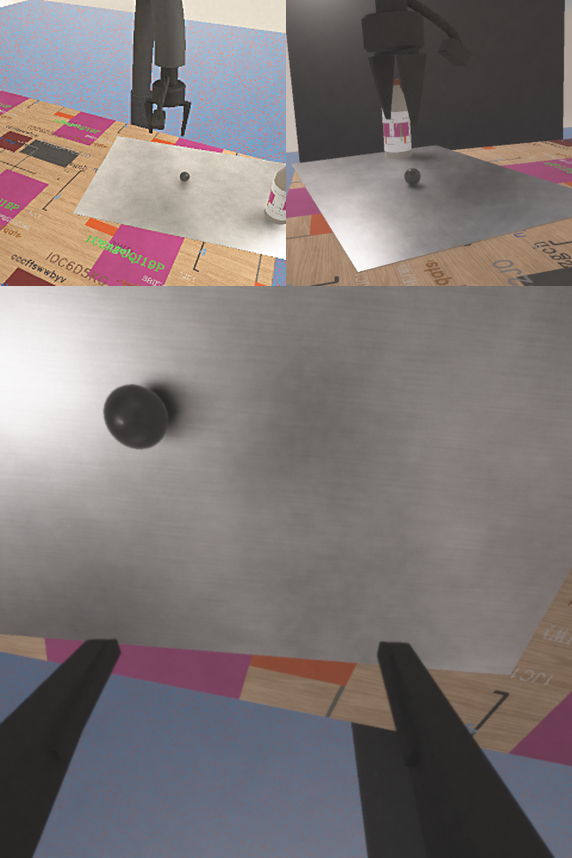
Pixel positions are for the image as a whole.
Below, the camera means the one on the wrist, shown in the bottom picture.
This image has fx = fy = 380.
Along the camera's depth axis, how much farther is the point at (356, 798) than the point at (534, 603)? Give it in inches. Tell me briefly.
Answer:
Roughly 58 in farther from the camera.
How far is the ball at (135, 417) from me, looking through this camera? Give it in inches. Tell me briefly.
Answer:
Somewhere near 7 in.
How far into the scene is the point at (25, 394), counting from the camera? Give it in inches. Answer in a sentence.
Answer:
It's 7 in away.
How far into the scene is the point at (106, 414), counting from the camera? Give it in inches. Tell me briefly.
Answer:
7 in.
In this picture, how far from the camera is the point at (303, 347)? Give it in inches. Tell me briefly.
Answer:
Maybe 7 in.
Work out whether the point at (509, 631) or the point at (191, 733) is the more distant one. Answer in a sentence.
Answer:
The point at (191, 733) is more distant.
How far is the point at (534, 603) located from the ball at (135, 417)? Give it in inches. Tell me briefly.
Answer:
roughly 10 in
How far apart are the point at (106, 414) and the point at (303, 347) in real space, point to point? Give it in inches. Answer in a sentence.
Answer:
They're about 4 in apart.
